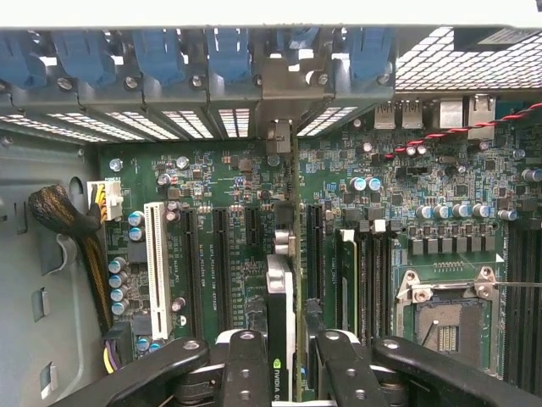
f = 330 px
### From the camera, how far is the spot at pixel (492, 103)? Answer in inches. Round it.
About 8 in

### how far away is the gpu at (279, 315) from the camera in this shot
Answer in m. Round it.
About 0.15 m

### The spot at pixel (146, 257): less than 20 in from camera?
Yes

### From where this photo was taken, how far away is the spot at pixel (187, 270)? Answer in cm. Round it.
About 22 cm

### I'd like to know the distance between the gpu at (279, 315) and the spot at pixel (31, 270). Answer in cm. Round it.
About 12 cm

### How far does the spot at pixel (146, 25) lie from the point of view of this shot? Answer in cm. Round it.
About 7 cm

